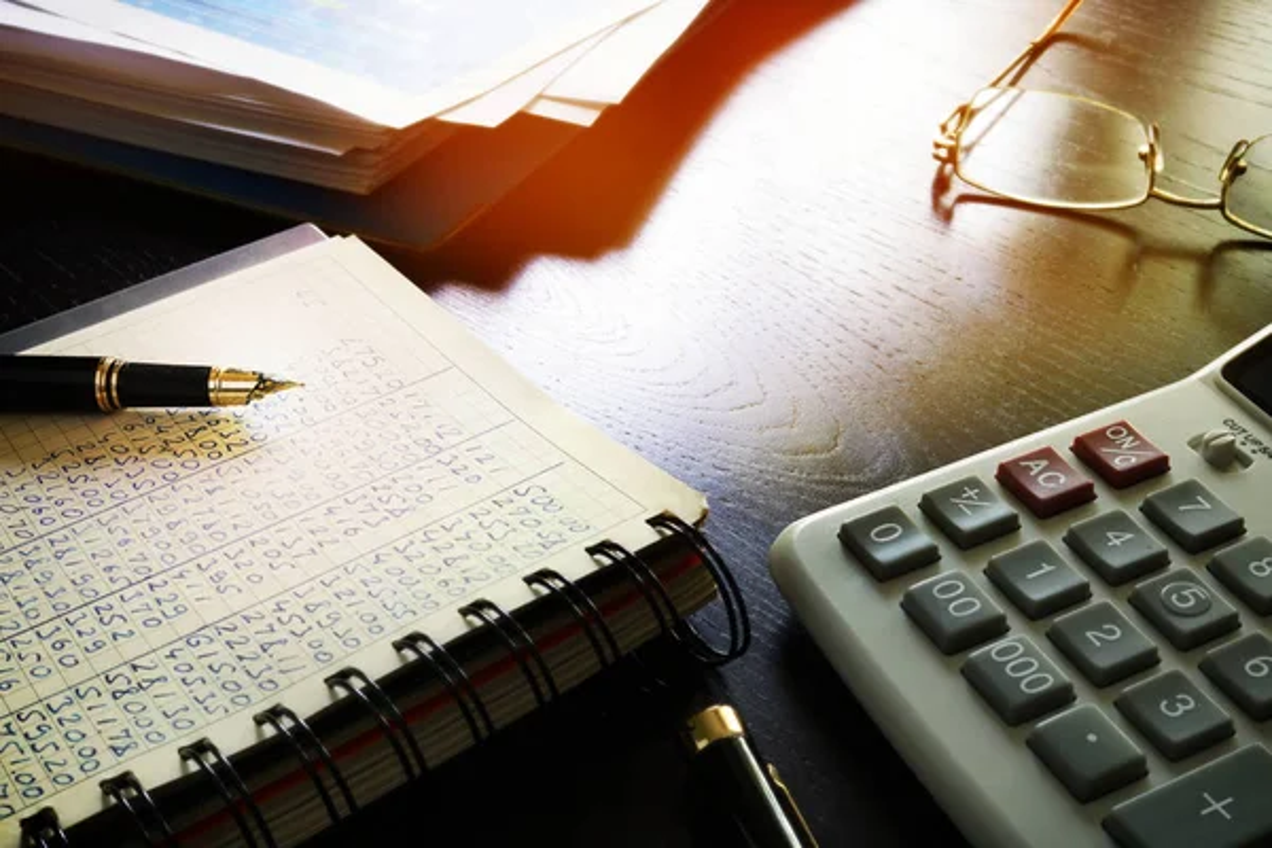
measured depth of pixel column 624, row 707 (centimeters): 26.1
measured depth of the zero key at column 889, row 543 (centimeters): 26.3
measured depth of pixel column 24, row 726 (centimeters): 24.3
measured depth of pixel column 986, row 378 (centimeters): 32.3
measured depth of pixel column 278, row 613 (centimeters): 25.7
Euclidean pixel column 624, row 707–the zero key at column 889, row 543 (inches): 1.7
